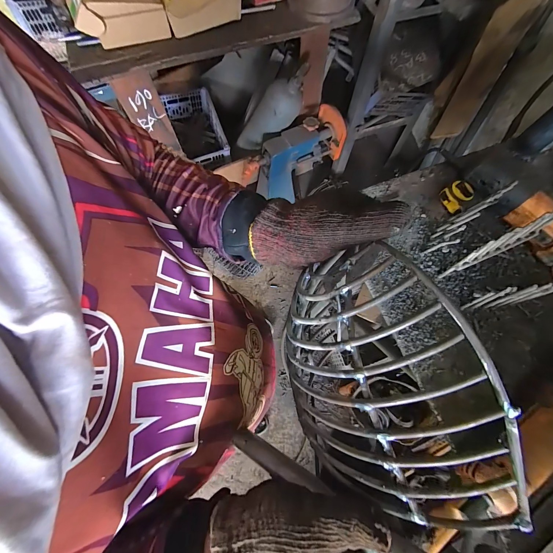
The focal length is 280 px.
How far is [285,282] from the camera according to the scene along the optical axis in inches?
54.62

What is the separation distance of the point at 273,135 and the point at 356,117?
35.6 centimetres

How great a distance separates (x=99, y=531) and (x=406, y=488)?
0.638 feet

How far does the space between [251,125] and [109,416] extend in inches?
50.45

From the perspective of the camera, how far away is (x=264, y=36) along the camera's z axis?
84.7cm

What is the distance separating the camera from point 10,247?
0.402 ft

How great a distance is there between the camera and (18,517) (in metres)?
0.10

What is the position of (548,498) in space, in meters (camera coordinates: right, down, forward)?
(0.362, 0.295, 0.366)

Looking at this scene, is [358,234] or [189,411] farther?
[189,411]

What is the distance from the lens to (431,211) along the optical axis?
1.666 ft

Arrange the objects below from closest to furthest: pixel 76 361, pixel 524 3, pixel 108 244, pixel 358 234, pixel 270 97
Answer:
pixel 76 361, pixel 108 244, pixel 358 234, pixel 524 3, pixel 270 97

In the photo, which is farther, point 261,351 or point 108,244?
point 261,351

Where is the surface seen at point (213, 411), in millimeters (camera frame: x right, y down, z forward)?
(-61, 132, 268)

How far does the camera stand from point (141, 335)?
21.5 centimetres

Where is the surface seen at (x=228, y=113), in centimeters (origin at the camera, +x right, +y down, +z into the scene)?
(-28.7, -97.1, 163.6)

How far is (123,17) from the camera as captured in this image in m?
0.78

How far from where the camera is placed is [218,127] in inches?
55.02

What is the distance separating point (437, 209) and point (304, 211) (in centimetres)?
39.2

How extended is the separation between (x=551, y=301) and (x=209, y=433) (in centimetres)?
56.3

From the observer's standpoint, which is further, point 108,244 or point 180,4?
point 180,4

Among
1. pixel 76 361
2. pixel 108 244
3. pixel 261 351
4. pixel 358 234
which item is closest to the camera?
pixel 76 361

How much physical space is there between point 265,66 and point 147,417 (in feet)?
5.39

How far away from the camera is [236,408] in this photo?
11.36 inches
